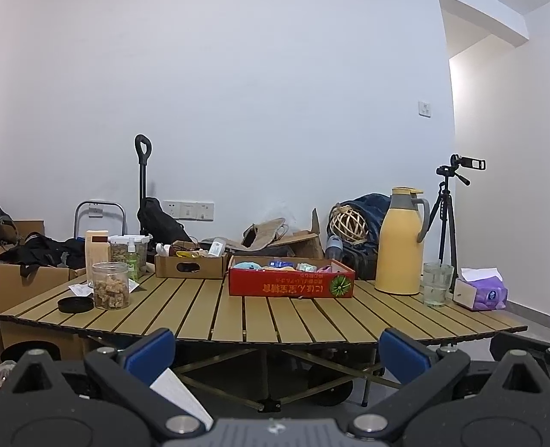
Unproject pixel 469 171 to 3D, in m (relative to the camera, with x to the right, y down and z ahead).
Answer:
(1.909, -0.556, 2.734)

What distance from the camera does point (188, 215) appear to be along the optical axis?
1.56 meters

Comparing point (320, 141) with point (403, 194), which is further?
point (320, 141)

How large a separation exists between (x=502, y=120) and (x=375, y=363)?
281.4 cm

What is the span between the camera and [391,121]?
167.3 cm

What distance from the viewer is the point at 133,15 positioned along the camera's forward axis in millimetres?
1469

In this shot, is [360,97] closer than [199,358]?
No

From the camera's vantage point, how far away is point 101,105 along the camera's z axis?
1.48m

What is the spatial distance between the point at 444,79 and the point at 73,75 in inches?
88.61

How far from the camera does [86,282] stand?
2.599ft

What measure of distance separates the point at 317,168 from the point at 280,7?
1012 millimetres

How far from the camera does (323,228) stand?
162.4 cm

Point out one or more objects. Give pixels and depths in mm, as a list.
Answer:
- red box (291, 286): 790 mm

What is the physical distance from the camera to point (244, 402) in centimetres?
57.4

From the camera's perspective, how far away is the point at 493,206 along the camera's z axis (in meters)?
2.39

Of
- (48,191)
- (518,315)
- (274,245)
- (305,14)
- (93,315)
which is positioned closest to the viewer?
(93,315)

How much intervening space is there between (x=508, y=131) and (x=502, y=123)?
10.9cm

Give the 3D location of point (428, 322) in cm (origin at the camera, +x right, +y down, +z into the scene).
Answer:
(34.0, 21.3, 62.6)
